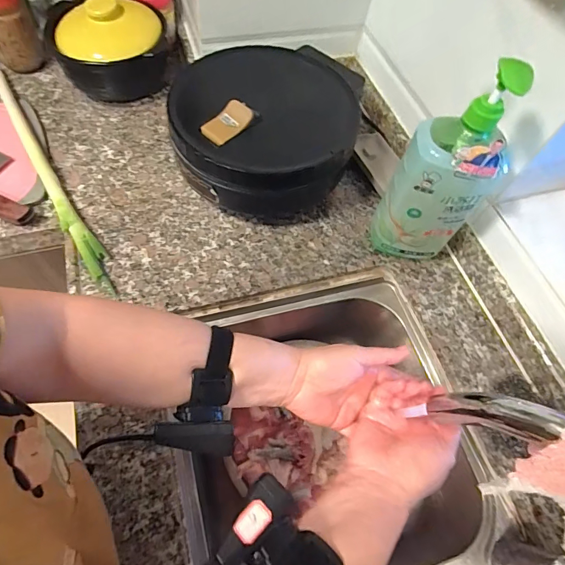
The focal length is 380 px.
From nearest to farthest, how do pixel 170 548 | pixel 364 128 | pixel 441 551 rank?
pixel 170 548 → pixel 441 551 → pixel 364 128

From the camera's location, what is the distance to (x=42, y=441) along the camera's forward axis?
252mm

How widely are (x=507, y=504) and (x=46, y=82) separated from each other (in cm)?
103.6

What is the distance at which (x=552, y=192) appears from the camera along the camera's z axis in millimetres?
591

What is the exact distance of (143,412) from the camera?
0.465 meters

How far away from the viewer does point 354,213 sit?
0.658 meters

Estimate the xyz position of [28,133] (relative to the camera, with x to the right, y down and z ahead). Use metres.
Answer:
(-0.466, -0.273, 0.666)

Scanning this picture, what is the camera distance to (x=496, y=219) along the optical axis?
0.574 m

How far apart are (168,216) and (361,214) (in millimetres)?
324

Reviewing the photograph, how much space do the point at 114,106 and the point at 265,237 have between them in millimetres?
418

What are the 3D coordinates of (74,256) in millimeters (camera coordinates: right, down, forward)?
(-313, -40, 557)

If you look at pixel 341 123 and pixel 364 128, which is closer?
pixel 341 123

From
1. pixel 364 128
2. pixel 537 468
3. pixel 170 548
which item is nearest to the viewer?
pixel 537 468

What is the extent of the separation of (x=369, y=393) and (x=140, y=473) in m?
0.277

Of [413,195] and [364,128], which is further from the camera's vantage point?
[364,128]

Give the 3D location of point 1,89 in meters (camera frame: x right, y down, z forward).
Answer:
(-0.557, -0.383, 0.717)

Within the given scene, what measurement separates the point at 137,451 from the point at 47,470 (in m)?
0.211

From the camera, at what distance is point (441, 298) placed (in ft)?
1.964

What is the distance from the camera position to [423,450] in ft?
1.106

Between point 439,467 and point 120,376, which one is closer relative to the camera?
point 120,376

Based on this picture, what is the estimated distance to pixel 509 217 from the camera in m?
0.559

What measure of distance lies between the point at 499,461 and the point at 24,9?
3.565 ft

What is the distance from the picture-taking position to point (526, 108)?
487 mm
